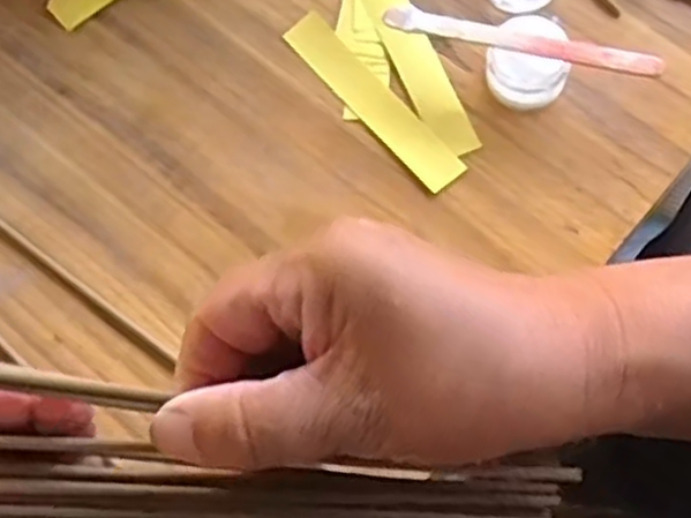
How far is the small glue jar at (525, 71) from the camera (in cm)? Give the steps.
Edges: (528, 14), (528, 110)
Actual size ≈ 4.3 cm
Apparent size = 110 - 14 = 96 px
Focal length ≈ 840 px
Distance = focal length × actual size / apparent size = 840 × 4.3 / 96 = 37.6 cm
